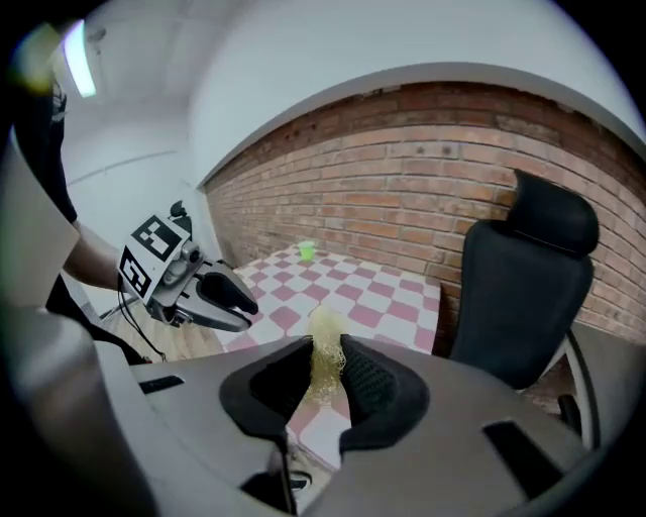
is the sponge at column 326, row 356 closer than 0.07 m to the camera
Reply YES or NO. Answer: NO
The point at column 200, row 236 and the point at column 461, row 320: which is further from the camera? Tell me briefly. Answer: The point at column 200, row 236 is the more distant one.
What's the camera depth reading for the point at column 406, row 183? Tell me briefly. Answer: Estimated at 0.469 m.
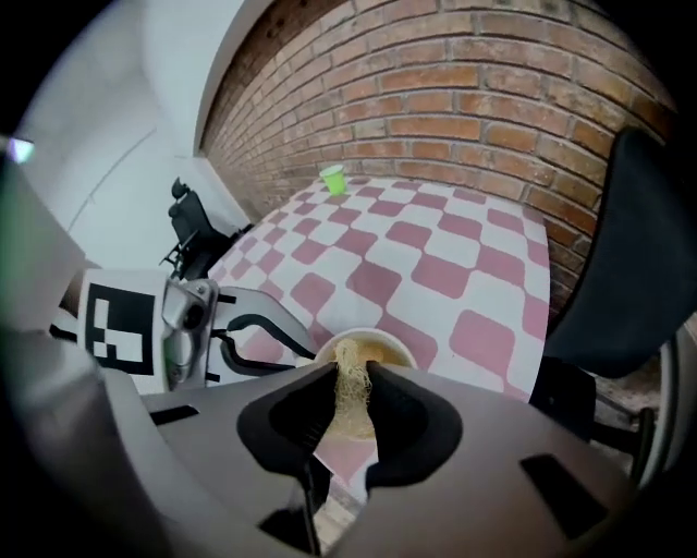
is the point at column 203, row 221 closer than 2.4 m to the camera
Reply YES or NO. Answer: YES
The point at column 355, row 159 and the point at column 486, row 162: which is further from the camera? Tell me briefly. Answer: The point at column 355, row 159 is the more distant one.
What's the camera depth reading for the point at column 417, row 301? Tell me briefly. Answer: Estimated at 0.232 m.
